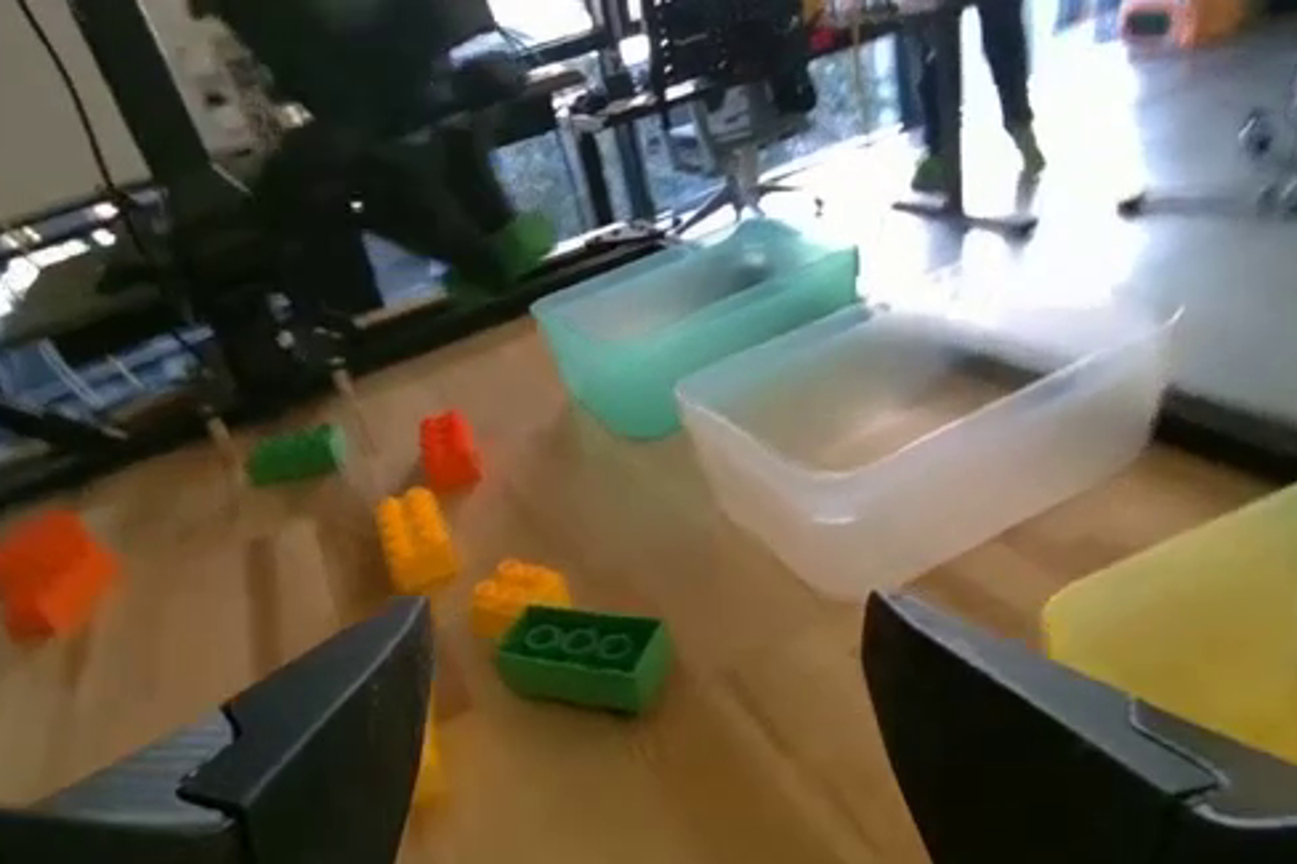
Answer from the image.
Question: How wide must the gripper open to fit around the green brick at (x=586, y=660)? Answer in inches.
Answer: 1.5 in

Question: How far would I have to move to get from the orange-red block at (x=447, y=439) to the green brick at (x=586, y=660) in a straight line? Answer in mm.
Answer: 238 mm

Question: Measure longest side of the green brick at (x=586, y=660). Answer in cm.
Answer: 6.9 cm

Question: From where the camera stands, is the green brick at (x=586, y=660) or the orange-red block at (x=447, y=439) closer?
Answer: the green brick

